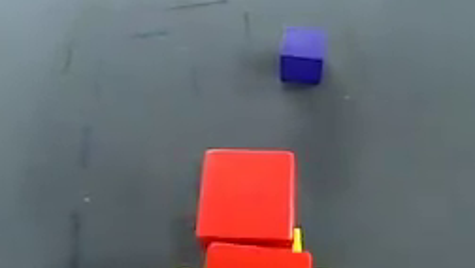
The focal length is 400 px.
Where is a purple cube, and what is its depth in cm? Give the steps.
Pixel: (302, 51)
Edges: (299, 84), (305, 29)
Size in pixels = sqrt((305 - 299)**2 + (84 - 29)**2) = 55 px
True size ~ 4.1 cm
Depth = focal length * true size / size in pixels = 400 * 4.1 / 55 = 29.8 cm
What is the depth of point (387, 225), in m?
0.236
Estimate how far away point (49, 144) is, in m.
0.278
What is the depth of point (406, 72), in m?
0.304
